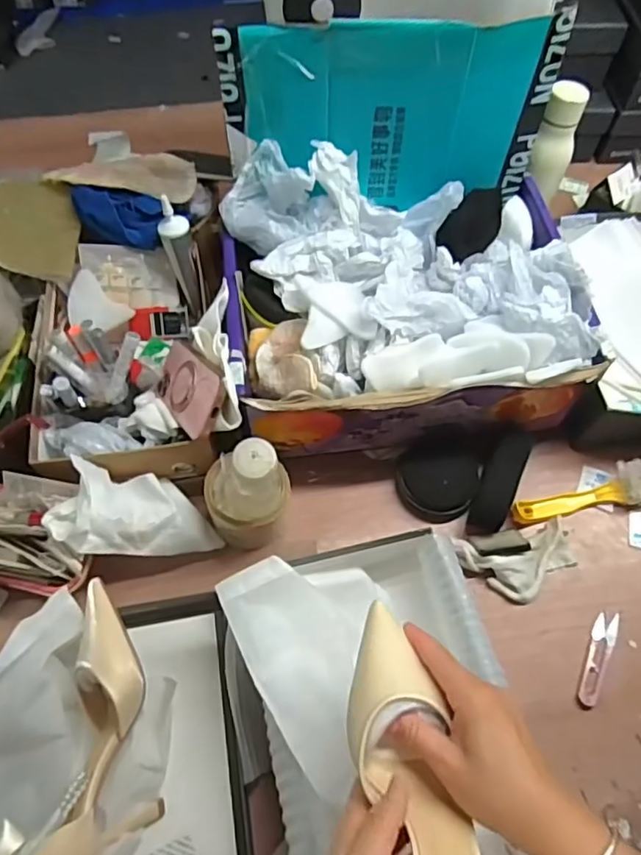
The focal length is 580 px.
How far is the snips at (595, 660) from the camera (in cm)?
60.5
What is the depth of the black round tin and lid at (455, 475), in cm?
66.9
